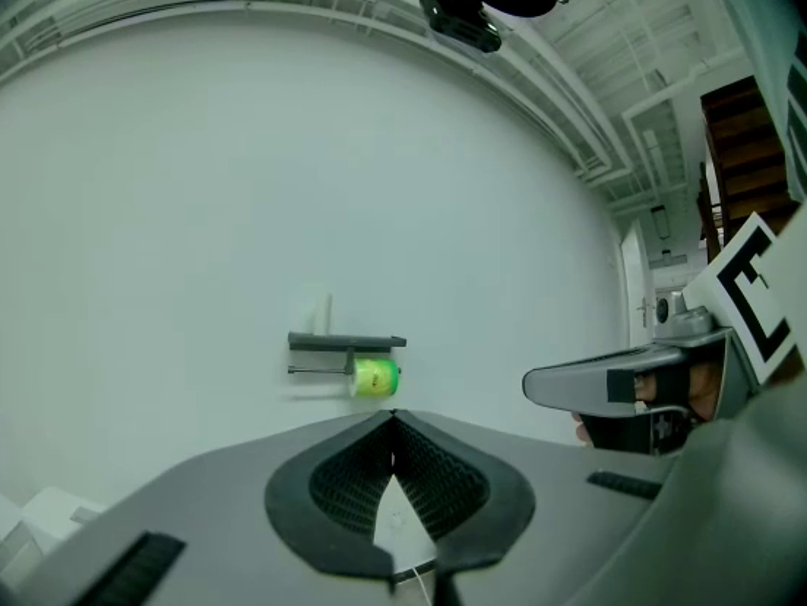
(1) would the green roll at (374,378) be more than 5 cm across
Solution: yes
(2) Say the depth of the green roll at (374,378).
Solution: ~494 mm
